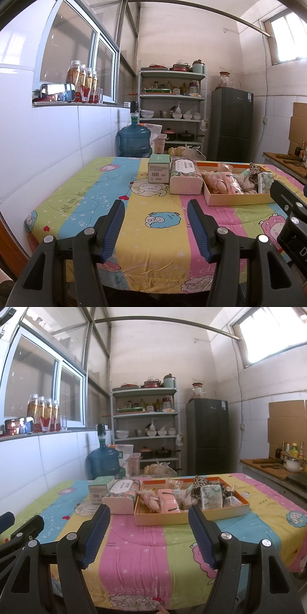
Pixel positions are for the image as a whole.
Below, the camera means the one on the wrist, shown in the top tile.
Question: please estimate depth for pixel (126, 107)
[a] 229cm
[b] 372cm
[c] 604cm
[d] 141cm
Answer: d

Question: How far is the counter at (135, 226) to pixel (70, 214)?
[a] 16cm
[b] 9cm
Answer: a

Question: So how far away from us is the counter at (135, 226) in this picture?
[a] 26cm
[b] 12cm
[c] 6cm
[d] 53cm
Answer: a

